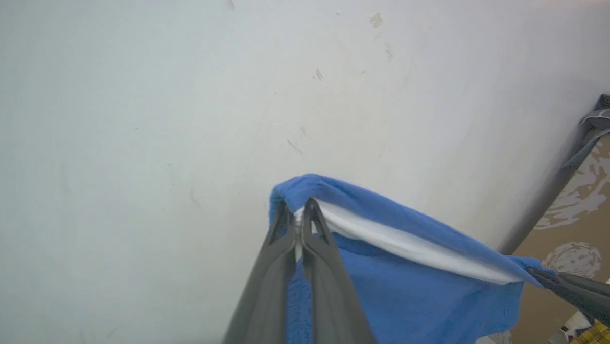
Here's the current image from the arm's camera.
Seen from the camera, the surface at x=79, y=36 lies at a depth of 205 mm.
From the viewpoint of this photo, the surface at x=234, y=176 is 328 mm away.
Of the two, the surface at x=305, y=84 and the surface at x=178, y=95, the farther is the surface at x=305, y=84.
